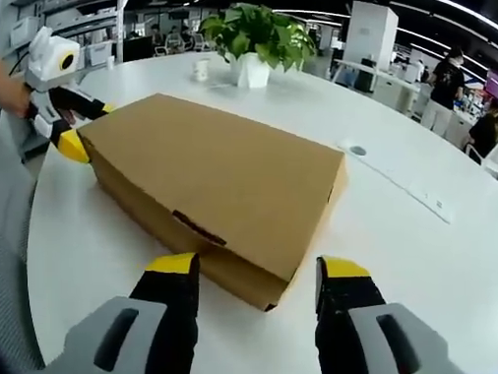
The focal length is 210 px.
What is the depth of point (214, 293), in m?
0.16
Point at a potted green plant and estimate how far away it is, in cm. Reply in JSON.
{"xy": [256, 38], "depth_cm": 55.9}
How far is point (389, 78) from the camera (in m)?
2.42
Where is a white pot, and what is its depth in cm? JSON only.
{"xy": [252, 72], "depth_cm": 66.0}
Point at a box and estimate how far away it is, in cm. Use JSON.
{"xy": [239, 191], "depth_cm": 13.8}
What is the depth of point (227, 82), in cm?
74.8
